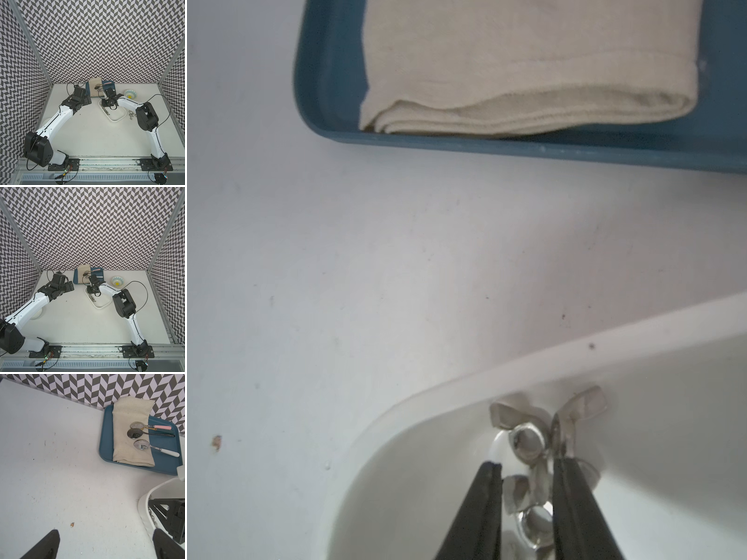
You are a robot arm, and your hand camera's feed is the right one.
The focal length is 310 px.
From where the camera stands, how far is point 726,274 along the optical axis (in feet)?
0.32

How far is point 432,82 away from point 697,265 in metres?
0.12

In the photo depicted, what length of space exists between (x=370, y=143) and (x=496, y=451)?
139mm

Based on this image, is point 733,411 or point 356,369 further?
point 356,369

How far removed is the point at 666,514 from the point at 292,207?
0.726ft

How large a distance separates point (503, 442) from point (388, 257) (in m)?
0.10

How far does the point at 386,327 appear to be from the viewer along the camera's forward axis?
0.515 ft

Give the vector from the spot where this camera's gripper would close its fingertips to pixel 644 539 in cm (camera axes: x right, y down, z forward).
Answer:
(4.8, 3.1, 0.9)

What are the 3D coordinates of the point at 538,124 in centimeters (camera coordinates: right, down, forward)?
(2.6, -5.1, 11.0)

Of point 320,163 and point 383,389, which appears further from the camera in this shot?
point 320,163

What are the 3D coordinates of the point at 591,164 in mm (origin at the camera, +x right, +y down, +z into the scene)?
(49, -42, 119)

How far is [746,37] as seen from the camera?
97 mm

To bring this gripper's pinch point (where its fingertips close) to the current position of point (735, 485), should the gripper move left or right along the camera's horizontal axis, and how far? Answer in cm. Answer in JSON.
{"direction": "right", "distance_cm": 7.3}

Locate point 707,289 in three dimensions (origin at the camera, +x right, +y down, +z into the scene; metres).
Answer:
(0.082, 0.003, 0.101)

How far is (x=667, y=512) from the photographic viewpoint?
0.325ft

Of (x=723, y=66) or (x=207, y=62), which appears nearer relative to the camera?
(x=723, y=66)

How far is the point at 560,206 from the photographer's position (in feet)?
0.41

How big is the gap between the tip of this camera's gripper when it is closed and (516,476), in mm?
25

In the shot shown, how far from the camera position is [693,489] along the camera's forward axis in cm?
9.7

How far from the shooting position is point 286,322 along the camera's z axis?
0.19m

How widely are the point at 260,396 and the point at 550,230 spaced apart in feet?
0.61

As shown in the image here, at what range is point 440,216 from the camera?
0.15 metres

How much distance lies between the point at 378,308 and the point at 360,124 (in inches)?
3.52

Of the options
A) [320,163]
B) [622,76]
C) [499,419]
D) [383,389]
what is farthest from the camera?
[320,163]

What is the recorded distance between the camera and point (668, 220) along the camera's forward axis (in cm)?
10.7

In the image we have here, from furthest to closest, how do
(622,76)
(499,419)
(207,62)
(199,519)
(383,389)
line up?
(207,62) > (199,519) > (383,389) > (499,419) > (622,76)

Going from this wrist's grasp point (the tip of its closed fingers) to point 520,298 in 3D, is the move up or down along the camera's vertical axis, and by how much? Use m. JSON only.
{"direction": "up", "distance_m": 0.046}
